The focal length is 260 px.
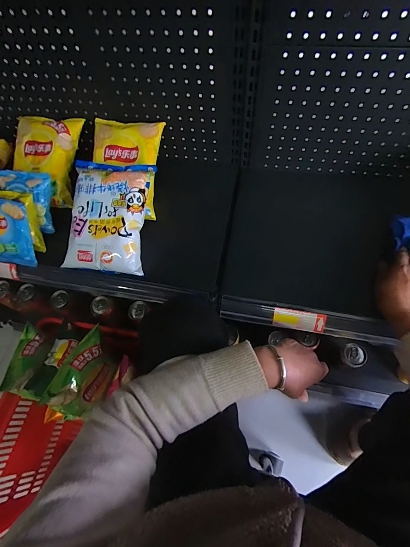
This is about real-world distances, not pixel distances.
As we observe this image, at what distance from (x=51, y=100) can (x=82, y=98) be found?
76 mm

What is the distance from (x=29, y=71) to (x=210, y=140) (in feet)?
1.314

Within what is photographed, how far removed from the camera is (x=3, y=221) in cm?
51.2

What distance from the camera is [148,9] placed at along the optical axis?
41.2 centimetres

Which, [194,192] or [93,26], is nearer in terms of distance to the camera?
[93,26]

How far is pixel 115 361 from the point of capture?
60.6 centimetres

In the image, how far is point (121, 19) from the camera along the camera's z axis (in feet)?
1.411

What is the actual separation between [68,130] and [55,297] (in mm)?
438

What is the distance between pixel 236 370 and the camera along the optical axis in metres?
0.349

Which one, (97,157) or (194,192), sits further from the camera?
(194,192)

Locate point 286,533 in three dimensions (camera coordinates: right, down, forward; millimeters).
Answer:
(66, 211, 211)

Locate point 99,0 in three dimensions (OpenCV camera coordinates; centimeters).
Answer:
(-16.9, -43.5, 41.5)

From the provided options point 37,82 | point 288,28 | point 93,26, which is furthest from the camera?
point 37,82

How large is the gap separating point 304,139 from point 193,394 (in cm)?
54.0

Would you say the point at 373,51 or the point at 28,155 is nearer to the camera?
the point at 373,51

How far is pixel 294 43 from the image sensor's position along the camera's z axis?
41.1cm

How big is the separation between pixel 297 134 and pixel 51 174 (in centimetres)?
53.0

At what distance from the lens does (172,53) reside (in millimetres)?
458

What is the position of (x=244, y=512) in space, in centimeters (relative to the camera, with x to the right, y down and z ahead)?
(3.8, 22.9, 25.0)

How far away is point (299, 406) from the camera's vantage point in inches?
30.29

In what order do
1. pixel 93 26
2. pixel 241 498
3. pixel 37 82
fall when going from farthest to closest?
pixel 37 82 > pixel 93 26 > pixel 241 498

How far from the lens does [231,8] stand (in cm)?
39.6

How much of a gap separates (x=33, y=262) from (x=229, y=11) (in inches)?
22.45
